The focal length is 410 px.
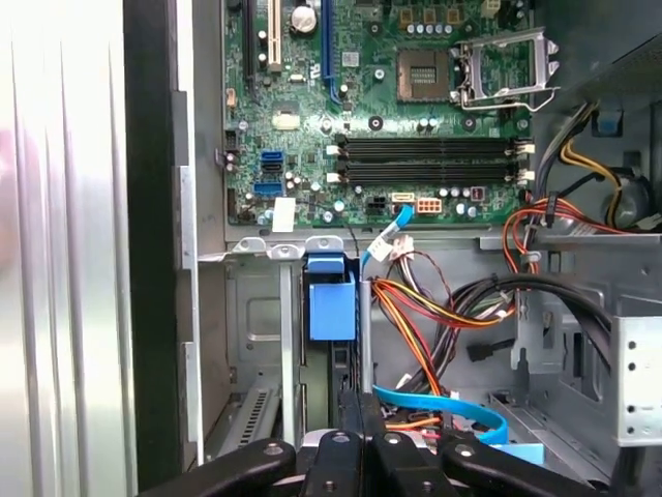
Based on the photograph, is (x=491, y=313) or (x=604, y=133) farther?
(x=604, y=133)

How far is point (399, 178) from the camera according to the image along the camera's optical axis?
326mm

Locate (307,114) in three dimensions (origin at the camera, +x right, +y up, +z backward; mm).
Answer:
(-19, 112, -327)

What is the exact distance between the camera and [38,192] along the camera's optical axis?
13.51 inches

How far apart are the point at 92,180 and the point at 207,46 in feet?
0.499

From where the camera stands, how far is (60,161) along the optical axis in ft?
1.124

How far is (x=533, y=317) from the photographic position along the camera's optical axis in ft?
0.958

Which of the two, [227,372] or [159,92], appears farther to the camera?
[227,372]

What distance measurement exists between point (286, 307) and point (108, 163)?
0.812ft

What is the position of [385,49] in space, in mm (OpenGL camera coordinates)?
(44, 164, -327)

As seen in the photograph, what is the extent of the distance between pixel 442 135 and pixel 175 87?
0.728 feet

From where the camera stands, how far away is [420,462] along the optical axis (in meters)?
0.100

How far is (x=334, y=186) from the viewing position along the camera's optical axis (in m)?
0.327

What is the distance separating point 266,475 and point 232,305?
255 mm

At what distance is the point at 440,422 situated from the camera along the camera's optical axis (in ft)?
0.650

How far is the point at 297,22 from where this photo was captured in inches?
12.56

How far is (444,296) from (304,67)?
0.719 feet

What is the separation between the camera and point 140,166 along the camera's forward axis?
6.70 inches

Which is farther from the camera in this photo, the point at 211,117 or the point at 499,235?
the point at 499,235

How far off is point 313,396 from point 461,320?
12.5 cm

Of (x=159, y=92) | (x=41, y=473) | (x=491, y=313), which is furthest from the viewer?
(x=41, y=473)

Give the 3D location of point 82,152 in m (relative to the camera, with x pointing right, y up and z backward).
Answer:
(-0.210, 0.086, -0.343)

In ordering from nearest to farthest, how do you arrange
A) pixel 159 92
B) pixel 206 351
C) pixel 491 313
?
pixel 159 92, pixel 206 351, pixel 491 313
